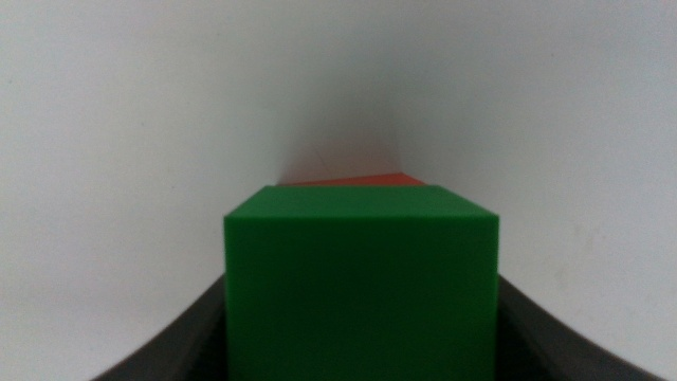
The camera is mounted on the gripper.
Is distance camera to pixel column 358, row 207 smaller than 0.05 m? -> no
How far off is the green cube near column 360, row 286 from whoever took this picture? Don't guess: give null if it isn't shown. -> approximately 0.09 m
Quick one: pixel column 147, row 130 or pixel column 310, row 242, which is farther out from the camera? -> pixel column 147, row 130
